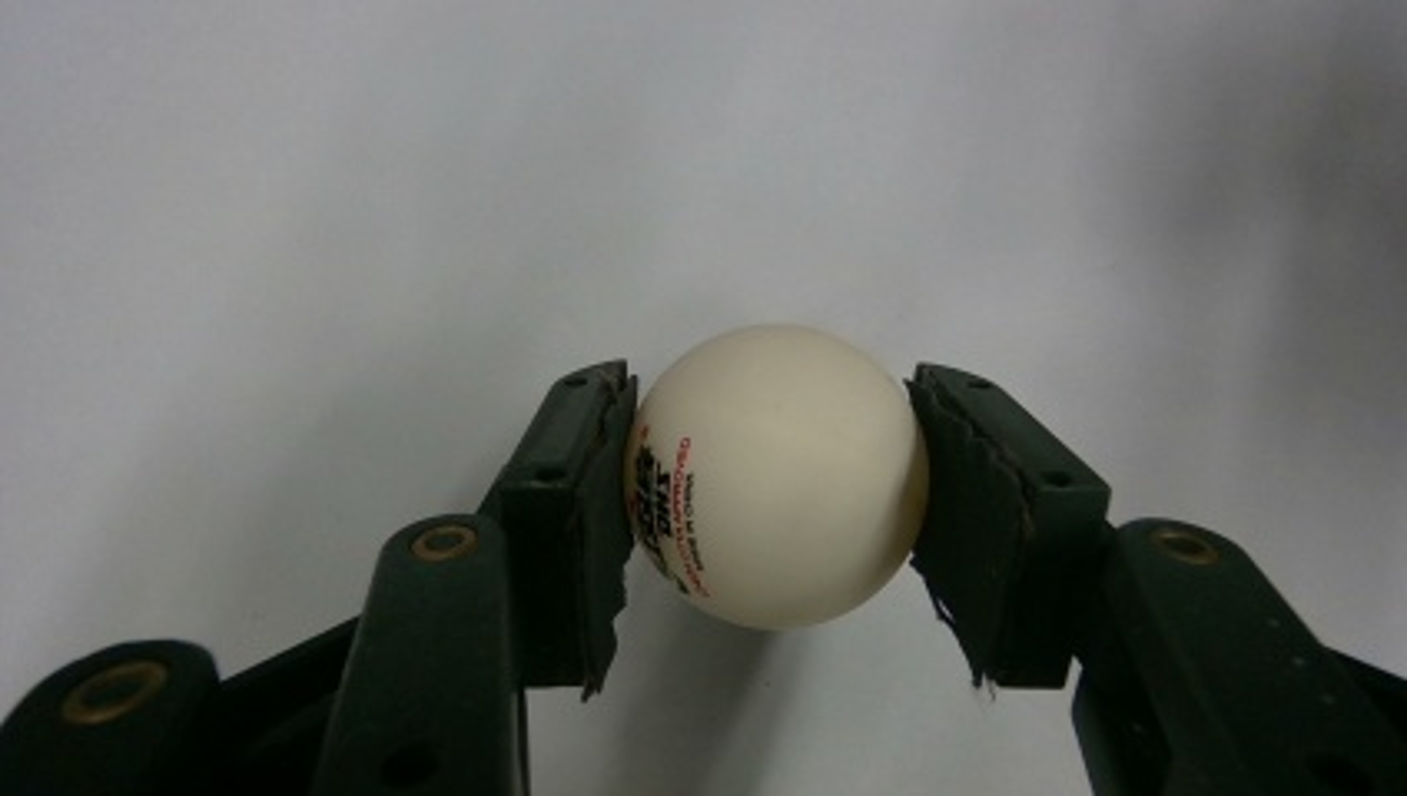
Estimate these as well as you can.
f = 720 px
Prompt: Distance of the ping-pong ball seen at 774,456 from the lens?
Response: ~6.9 cm.

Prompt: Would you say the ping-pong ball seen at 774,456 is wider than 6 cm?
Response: No.

